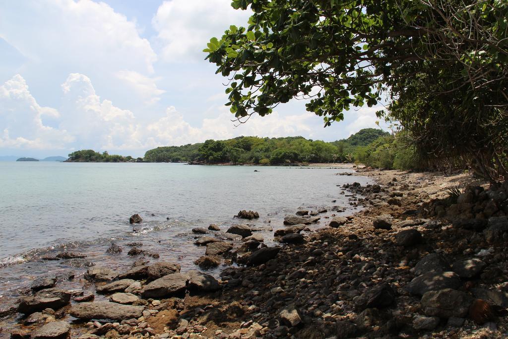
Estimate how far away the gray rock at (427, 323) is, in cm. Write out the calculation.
Edge pixels: (412, 322), (439, 322)
Physical span: about 36.8 cm
Apparent span = 439 - 412 = 27 px
Focal length: about 320 px
Depth = focal length * physical span / apparent span = 320 * 36.8 / 27 = 436.1 cm
